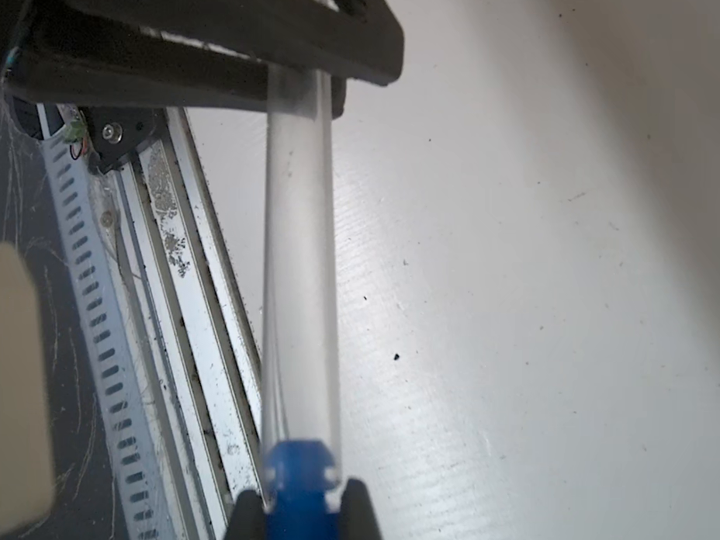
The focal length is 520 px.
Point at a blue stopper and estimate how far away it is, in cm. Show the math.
Location: (302, 515)
Endpoints: (267, 515), (338, 514)
Size in pixels = sqrt((338 - 267)^2 + (515 - 514)^2) = 71 px
Real size: about 1.2 cm
Depth = focal length * real size / size in pixels = 520 * 1.2 / 71 = 8.8 cm
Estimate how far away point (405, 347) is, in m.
0.26
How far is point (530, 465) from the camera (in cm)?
22.7
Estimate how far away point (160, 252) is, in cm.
33.7
